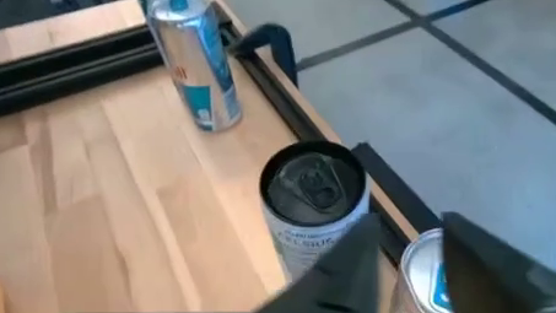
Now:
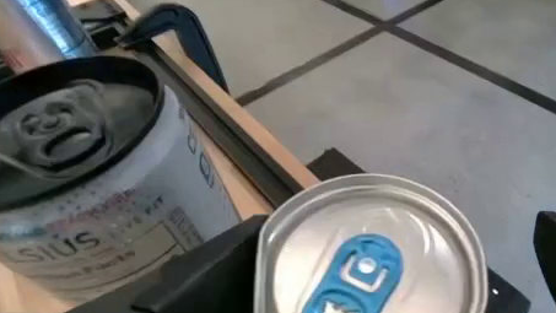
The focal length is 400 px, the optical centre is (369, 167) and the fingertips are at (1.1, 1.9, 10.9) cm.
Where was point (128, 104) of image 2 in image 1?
[345, 175]
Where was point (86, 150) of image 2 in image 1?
[333, 201]
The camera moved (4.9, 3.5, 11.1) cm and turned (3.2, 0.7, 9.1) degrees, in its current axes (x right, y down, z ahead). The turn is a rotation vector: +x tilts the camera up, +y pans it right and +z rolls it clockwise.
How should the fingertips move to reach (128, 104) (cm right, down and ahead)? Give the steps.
In image 1: (345, 175)
Lens distortion: small
Corrected for the turn = (345, 175) rotated by (-3.2, -0.7, -9.1) degrees = (343, 201)
Shift in x = 343 - 128 = 215 px
Pixels from centre = 343 - 369 = -26 px
Depth = (focal length * move right - pixels from centre * move ahead) / shift = (400 * 4.9 - (-26) * 11.1) / 215 = (1960 - (-288.6)) / 215 = 2248.6 / 215 = 10.5 cm
Right of the camera = (x - centre x) * depth / focal length = (128 - 369) * 10.5 / 400 = -6.3 cm
Down from the camera = (y - centre y) * depth / focal length = (104 - 167) * 10.5 / 400 = -1.7 cm
Offset = (right, down, depth) - fingertips = (-6.3, -1.7, 10.5) - (1.1, 1.9, 10.9) = (-7.4, -3.6, -0.4) cm
Between the fingers? no
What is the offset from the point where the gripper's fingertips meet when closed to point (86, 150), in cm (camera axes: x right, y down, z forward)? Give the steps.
In image 1: (333, 201)
Lens distortion: small
Corrected for the turn = (333, 201) rotated by (-3.2, -0.7, -9.1) degrees = (335, 229)
Shift in x = 335 - 86 = 249 px
Pixels from centre = 335 - 369 = -34 px
Depth = (focal length * move right - pixels from centre * move ahead) / shift = (400 * 4.9 - (-34) * 11.1) / 249 = (1960 - (-377.4)) / 249 = 2337.4 / 249 = 9.4 cm
Right of the camera = (x - centre x) * depth / focal length = (86 - 369) * 9.4 / 400 = -6.7 cm
Down from the camera = (y - centre y) * depth / focal length = (150 - 167) * 9.4 / 400 = -0.4 cm
Offset = (right, down, depth) - fingertips = (-6.7, -0.4, 9.4) - (1.1, 1.9, 10.9) = (-7.8, -2.3, -1.5) cm
Between the fingers? no
